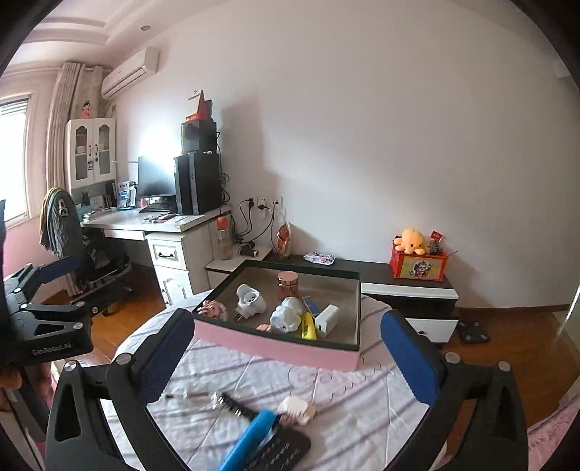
From where the camera sits, does the spot at pixel (390,128) lie nearer than the spot at pixel (369,333)? no
Can you measure the spot at pixel (369,333) to the spot at pixel (175,341)? 36.6 cm
Estimate the distance from the camera to the spot at pixel (175,341). 8.3 cm
